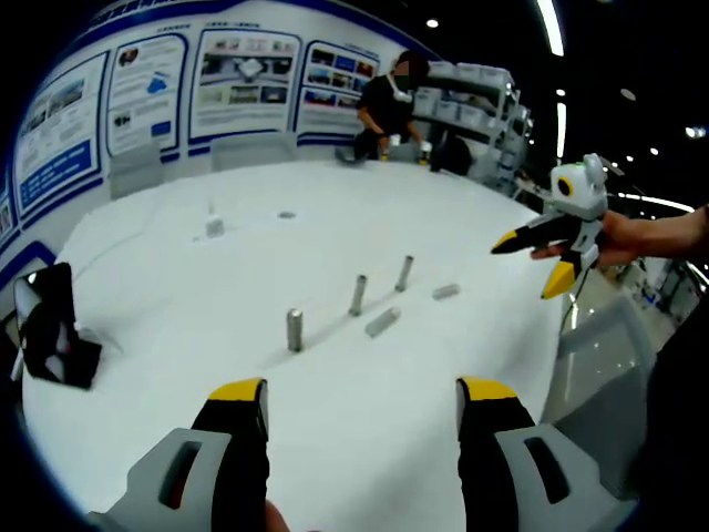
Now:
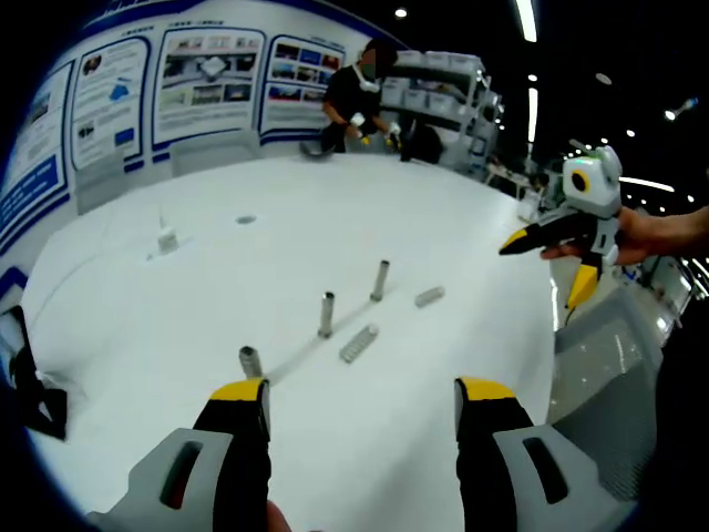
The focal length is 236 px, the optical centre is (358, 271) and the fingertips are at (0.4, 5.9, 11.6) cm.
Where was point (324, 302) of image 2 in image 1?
[358, 280]
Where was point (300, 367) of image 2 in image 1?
[331, 338]
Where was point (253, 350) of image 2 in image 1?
[299, 312]
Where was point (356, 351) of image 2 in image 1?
[379, 328]
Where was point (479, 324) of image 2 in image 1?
[488, 319]
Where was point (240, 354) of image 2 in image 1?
[288, 314]
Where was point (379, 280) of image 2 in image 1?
[403, 273]
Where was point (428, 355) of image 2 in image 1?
[441, 339]
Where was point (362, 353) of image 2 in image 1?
[385, 331]
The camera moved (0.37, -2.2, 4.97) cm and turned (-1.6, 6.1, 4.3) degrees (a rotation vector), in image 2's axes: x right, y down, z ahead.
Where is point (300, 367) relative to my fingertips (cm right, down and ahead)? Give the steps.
In image 1: (331, 338)
Lens distortion: too large to triangulate
Estimated depth ≈ 21.1 cm
Right of the camera ≈ -5.6 cm
Down from the camera ≈ 9.3 cm
Offset = (right, down, depth) - fingertips = (-5.6, 9.3, 21.1) - (0.4, 5.9, 11.6) = (-6.0, 3.4, 9.5) cm
Between the fingers? no
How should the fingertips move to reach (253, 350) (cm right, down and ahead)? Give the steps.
In image 1: (299, 312)
Lens distortion: too large to triangulate
Estimated depth ≈ 15.5 cm
Right of the camera ≈ -7.8 cm
Down from the camera ≈ 5.9 cm
Offset = (right, down, depth) - fingertips = (-7.8, 5.9, 15.5) - (0.4, 5.9, 11.6) = (-8.2, 0.0, 3.9) cm
Between the fingers? no
